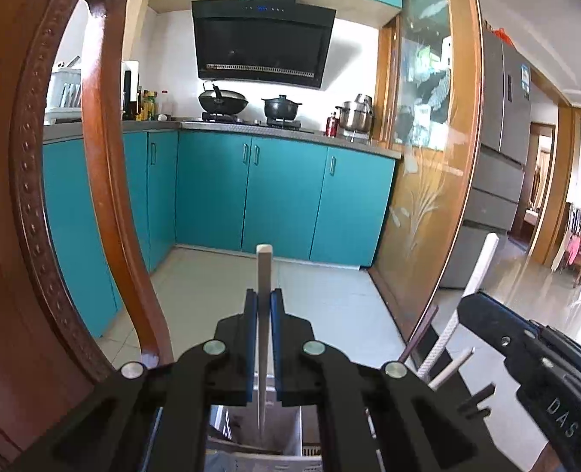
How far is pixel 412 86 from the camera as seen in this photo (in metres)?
1.26

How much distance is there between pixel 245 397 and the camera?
2.62 inches

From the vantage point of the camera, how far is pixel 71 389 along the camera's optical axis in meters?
0.12

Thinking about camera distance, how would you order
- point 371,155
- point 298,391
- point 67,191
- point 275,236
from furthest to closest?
point 275,236, point 371,155, point 67,191, point 298,391

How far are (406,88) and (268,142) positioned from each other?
3.091 feet

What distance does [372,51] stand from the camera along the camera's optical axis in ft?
5.30

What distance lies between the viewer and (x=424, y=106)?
115.7 centimetres

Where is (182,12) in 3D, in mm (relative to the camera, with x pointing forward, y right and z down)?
(1360, -775, -1738)

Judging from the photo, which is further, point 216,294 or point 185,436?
point 216,294

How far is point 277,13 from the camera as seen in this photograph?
1187mm

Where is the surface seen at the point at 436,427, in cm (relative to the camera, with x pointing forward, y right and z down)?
(5.0, 4.2, 5.3)

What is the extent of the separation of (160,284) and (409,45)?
2021 mm

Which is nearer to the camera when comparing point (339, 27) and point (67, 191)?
point (67, 191)

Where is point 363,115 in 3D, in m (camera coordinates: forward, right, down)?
(1.629, 0.515, -0.812)

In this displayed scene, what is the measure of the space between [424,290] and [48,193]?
1393mm

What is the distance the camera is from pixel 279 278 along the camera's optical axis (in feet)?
4.85

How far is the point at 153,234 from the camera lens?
1.19 m

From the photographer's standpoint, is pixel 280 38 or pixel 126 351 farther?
pixel 280 38

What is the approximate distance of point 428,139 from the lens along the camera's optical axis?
44.79 inches

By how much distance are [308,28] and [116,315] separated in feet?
6.17

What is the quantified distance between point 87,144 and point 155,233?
115.4 cm

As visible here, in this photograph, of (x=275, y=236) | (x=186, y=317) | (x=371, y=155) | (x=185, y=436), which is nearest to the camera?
(x=185, y=436)

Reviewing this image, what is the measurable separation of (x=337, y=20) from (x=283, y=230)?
5.493 feet
